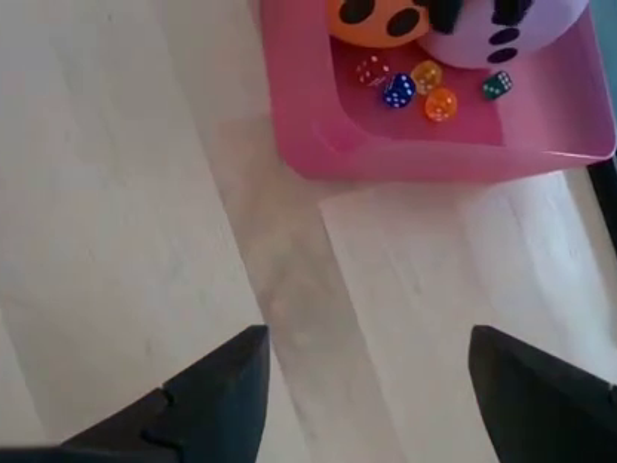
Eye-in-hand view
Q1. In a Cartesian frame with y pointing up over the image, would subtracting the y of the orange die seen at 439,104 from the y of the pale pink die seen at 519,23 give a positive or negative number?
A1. positive

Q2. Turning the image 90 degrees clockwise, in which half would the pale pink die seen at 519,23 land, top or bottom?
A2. bottom

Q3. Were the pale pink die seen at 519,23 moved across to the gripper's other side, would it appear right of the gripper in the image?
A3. no

